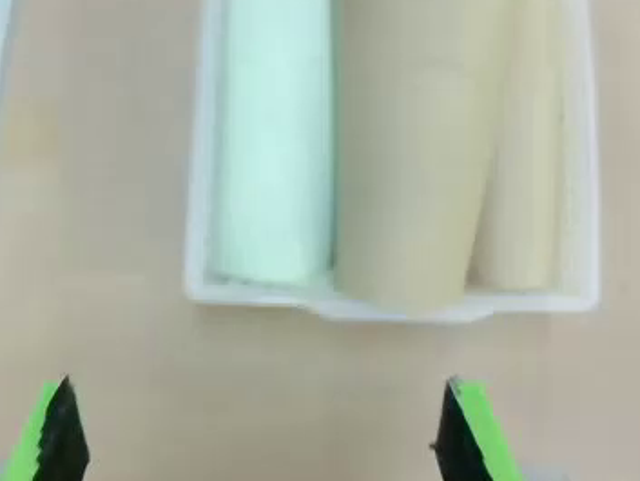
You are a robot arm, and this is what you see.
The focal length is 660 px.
Between point column 414, row 104 and point column 147, row 304, the lens is nearest to point column 414, row 104.
Depth-wise, of point column 265, row 93 and point column 124, row 44, the nearer is point column 265, row 93.
In camera coordinates, point column 19, row 265 has a depth of 37.7 cm.
